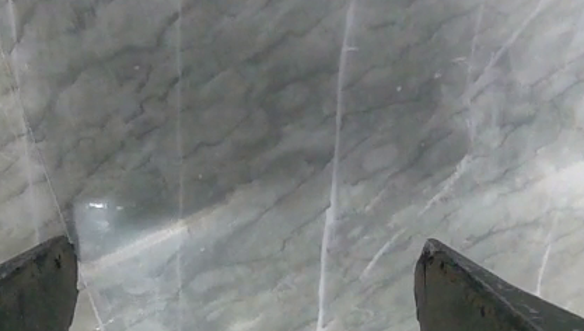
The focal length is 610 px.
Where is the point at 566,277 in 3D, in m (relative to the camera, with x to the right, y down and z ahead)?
(0.092, 0.037, 0.204)

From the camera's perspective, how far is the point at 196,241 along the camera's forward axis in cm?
15.9

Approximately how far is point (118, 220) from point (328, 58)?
0.214ft

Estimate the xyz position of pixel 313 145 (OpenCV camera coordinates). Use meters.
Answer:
(0.005, -0.005, 0.154)

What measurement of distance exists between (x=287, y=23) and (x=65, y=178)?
63 millimetres

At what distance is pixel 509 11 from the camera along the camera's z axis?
0.15 meters

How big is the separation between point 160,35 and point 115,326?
8.2cm

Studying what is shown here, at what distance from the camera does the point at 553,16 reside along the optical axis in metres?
0.15

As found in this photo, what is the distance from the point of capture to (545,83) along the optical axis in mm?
164

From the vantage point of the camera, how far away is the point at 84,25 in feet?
0.41

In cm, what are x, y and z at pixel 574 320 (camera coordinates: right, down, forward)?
(4.4, 2.4, 9.6)

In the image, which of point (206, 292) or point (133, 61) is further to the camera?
point (206, 292)

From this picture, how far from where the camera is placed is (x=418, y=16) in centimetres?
14.5

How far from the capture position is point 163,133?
5.59 inches

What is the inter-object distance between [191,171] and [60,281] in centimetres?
3.9

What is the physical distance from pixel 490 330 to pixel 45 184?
102 mm

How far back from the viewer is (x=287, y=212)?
16.2 cm

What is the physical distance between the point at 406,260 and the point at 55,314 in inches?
3.96

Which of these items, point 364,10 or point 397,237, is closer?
point 364,10

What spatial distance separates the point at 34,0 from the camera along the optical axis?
12.1 centimetres

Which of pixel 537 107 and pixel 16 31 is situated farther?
pixel 537 107
